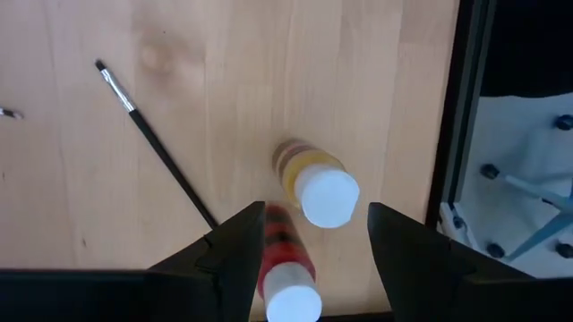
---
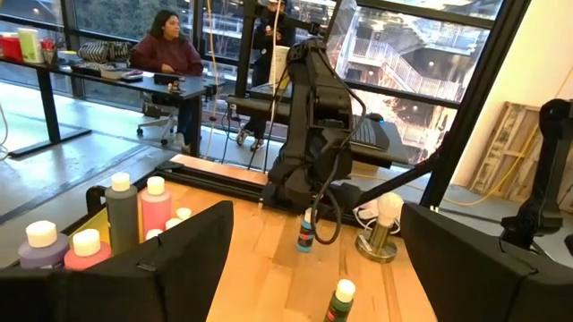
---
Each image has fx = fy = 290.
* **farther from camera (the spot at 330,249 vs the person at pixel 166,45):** person at pixel 166,45
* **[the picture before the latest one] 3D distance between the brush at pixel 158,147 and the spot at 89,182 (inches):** 2.1
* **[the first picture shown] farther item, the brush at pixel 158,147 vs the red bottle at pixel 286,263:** brush
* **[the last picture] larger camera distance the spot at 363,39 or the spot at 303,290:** spot at 363,39
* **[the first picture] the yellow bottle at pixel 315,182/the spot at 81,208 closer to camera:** yellow bottle at pixel 315,182
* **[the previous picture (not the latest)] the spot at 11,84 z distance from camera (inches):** 7.1
